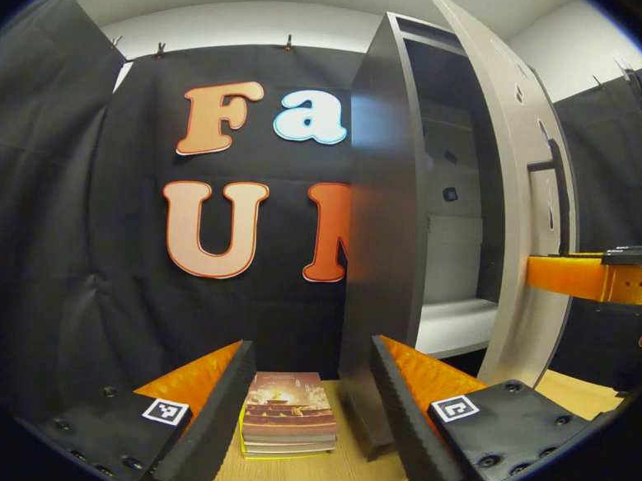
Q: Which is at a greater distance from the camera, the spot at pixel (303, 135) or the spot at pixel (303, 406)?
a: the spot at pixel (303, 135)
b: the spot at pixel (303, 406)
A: a
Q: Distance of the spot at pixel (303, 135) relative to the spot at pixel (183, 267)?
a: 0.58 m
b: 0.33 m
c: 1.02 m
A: a
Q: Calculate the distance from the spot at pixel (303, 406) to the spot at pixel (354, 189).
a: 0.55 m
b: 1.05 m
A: a
